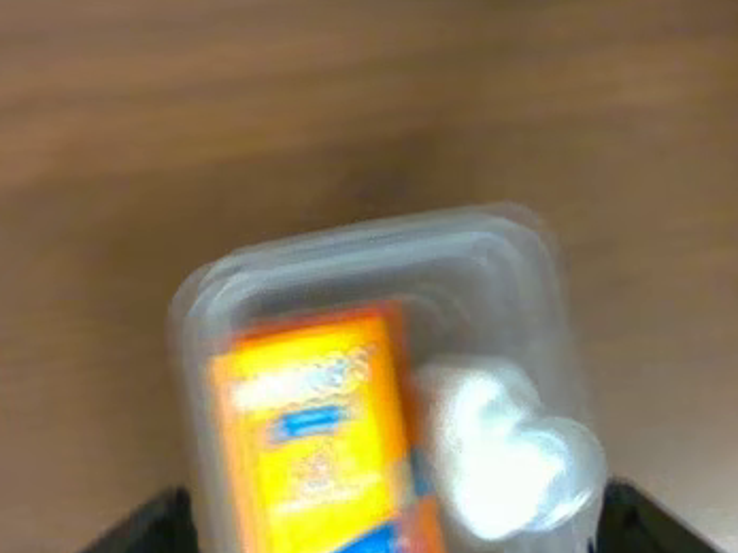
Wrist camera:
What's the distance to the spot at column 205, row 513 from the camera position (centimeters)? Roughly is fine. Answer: 33
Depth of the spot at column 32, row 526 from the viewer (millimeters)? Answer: 324
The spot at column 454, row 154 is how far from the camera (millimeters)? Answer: 370
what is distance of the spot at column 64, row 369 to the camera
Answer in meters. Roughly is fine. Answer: 0.34
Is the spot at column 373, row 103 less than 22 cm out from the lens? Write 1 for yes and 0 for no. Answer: 0
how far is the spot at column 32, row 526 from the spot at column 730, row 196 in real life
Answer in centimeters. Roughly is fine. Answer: 40
